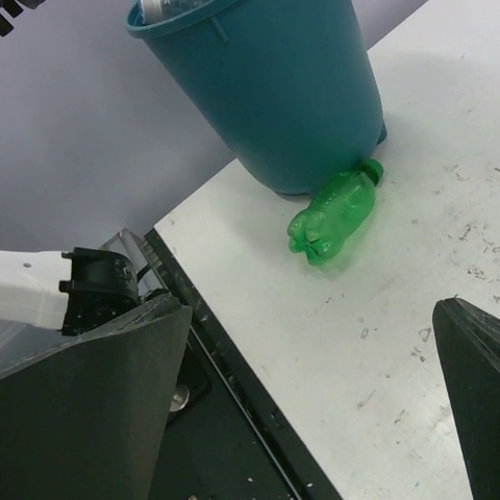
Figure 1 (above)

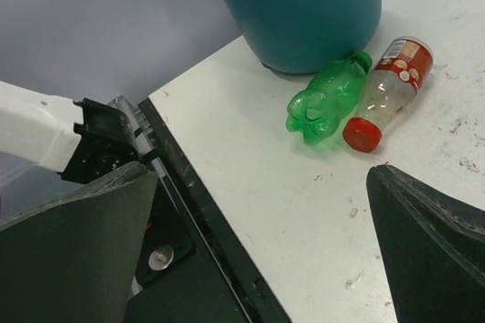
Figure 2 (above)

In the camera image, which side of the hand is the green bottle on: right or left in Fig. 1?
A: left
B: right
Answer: B
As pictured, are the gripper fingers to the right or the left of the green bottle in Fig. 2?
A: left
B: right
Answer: A
